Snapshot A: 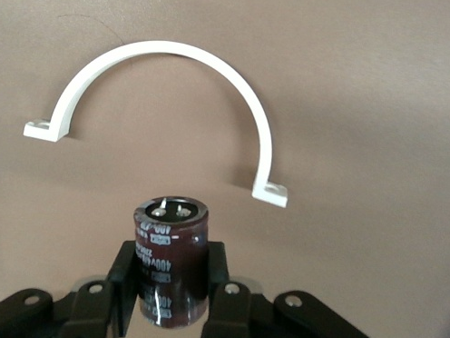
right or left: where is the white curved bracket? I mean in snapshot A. Left.
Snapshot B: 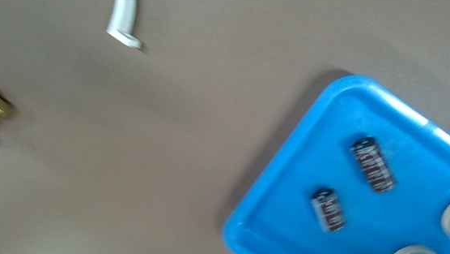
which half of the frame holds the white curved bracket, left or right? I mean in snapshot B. Left.
